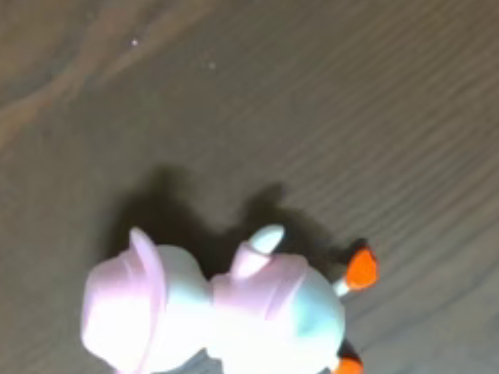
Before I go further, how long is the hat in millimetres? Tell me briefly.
Around 54 millimeters, longest side.
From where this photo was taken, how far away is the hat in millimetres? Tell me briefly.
Looks like 255 millimeters.
